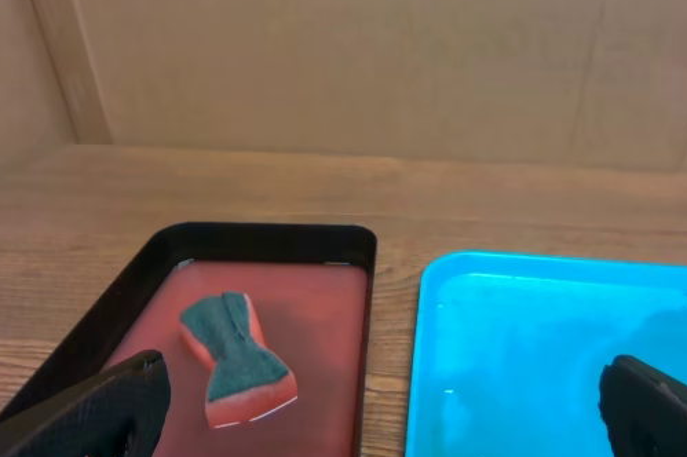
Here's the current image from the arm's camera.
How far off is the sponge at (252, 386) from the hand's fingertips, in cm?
approximately 18.8 cm

